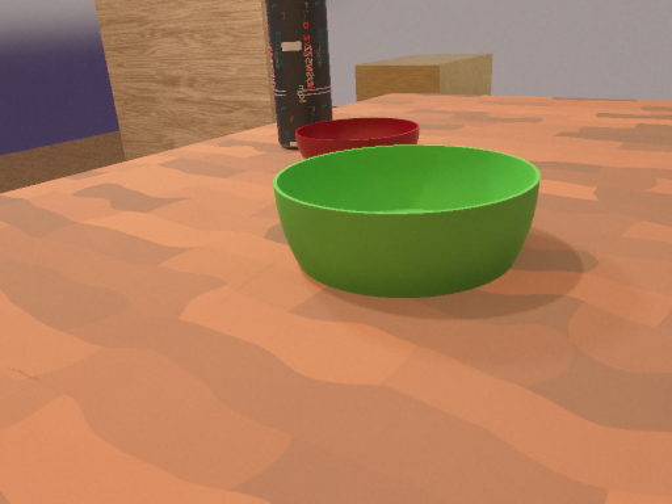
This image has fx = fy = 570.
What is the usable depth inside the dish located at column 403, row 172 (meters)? 0.037
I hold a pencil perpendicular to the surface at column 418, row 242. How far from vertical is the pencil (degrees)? 84
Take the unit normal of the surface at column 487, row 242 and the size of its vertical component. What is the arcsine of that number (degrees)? 9
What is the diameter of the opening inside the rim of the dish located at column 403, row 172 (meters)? 0.122
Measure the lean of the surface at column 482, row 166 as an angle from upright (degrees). 4
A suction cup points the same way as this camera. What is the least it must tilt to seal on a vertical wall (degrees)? 22
